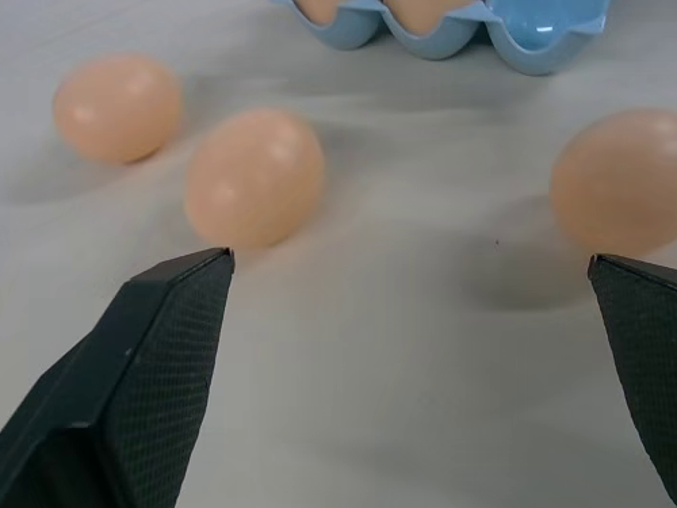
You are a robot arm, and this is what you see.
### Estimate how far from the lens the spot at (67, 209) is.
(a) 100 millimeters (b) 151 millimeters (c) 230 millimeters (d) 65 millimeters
c

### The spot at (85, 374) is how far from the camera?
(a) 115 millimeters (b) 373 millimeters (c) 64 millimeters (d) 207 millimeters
c

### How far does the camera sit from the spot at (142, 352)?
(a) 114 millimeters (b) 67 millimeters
b

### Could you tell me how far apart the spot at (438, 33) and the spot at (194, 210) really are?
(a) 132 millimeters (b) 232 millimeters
a

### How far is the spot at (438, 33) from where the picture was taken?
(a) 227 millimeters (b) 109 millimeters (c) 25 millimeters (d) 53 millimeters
a

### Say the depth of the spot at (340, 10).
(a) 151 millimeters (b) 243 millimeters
b

